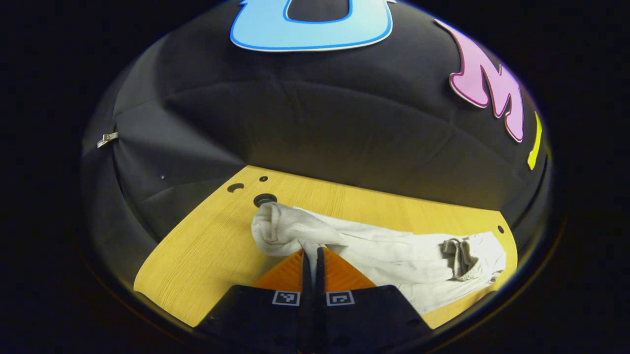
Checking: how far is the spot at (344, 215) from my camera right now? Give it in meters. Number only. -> 0.319
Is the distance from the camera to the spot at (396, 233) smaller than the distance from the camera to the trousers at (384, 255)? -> no
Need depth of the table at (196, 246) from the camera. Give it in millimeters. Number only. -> 194
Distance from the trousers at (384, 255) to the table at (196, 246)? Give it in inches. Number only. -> 13.0
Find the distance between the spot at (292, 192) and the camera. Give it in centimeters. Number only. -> 36.7
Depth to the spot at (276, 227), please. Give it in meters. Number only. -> 0.151
